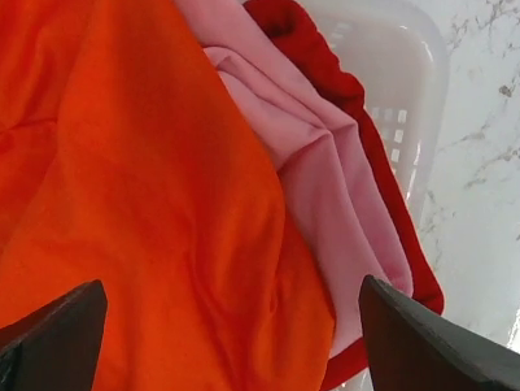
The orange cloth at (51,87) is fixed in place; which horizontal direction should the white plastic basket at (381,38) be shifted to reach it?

Left.

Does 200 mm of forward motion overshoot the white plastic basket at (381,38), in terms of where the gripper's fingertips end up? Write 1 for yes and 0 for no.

1

